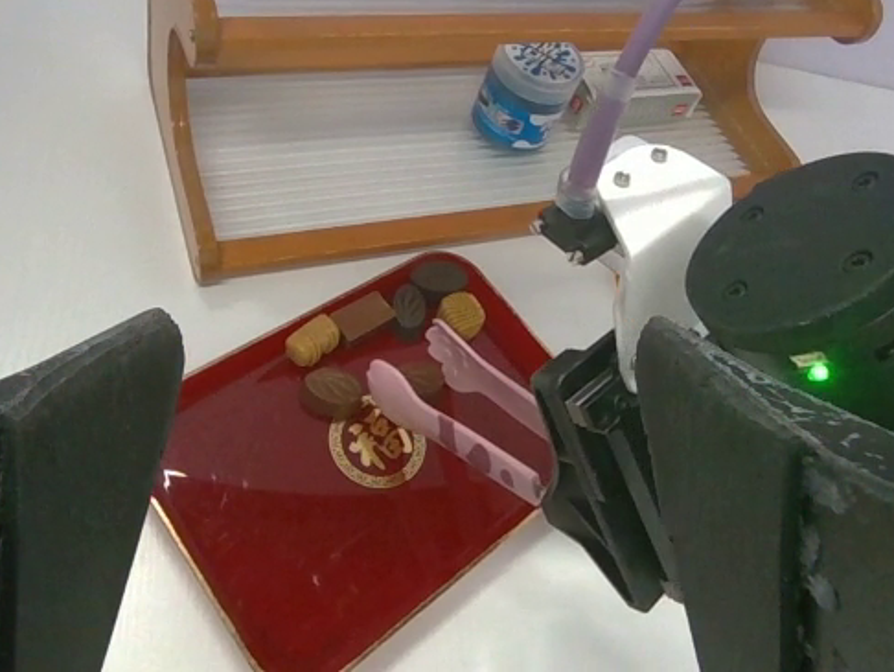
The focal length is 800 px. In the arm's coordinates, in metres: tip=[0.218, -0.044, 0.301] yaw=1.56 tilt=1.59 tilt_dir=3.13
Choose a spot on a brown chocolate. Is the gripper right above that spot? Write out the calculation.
Brown chocolate: pixel (328, 391)
Where the gripper would land: (244, 662)
Offset right in the picture: about 0.024 m
Offset up in the picture: about 0.136 m
Picture right, in the arm's axes = (cos(yaw), sin(yaw)) = (cos(1.56), sin(1.56)) = (0.011, 1.000)
Picture up, in the arm's axes = (-sin(yaw), cos(yaw)) = (-1.000, 0.011)
Move = offset right * picture right + offset up * picture up = 0.024 * (0.011, 1.000) + 0.136 * (-1.000, 0.011) = (-0.136, 0.025) m
New position = tip + move = (0.218, -0.044) + (-0.136, 0.025) = (0.082, -0.019) m
Distance to move = sqrt((-0.136)^2 + 0.025^2) = 0.138 m
Lined up (within 0.02 m)? 0.138 >= 0.02, so no
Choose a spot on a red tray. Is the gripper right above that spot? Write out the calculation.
Red tray: pixel (328, 534)
Where the gripper would land: (244, 662)
Offset right in the picture: about 0.033 m
Offset up in the picture: about 0.062 m
Picture right, in the arm's axes = (cos(yaw), sin(yaw)) = (cos(1.56), sin(1.56)) = (0.011, 1.000)
Picture up, in the arm's axes = (-sin(yaw), cos(yaw)) = (-1.000, 0.011)
Move = offset right * picture right + offset up * picture up = 0.033 * (0.011, 1.000) + 0.062 * (-1.000, 0.011) = (-0.062, 0.034) m
New position = tip + move = (0.218, -0.044) + (-0.062, 0.034) = (0.156, -0.010) m
Distance to move = sqrt((-0.062)^2 + 0.034^2) = 0.071 m
Lined up (within 0.02 m)? 0.071 >= 0.02, so no
